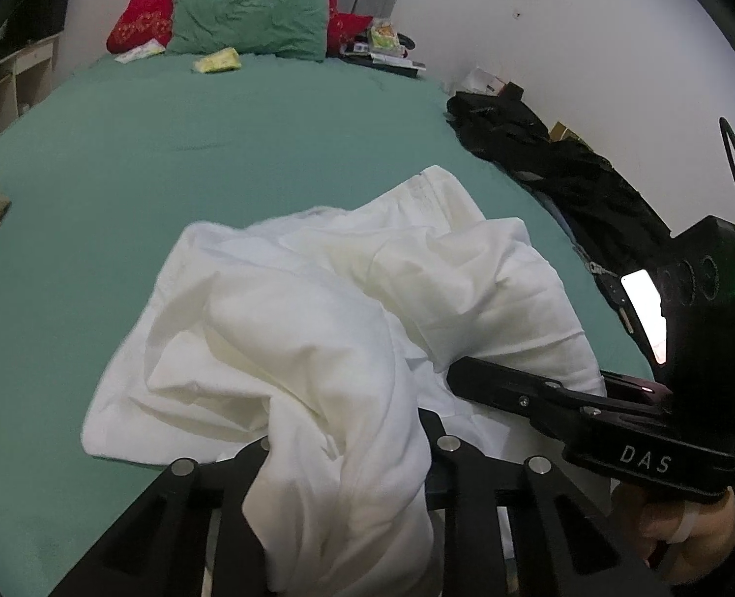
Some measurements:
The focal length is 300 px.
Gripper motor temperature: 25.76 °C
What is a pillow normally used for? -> Resting the head on
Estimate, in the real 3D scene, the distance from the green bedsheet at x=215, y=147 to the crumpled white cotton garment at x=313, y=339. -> 30.9 centimeters.
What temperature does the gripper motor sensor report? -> The gripper motor sensor reports 25.76 °C.
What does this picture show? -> Black grippers, one marked DAS, are at a crumpled white cloth on a green-covered bed, with pillows and other items in the background.
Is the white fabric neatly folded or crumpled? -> The white fabric is crumpled.
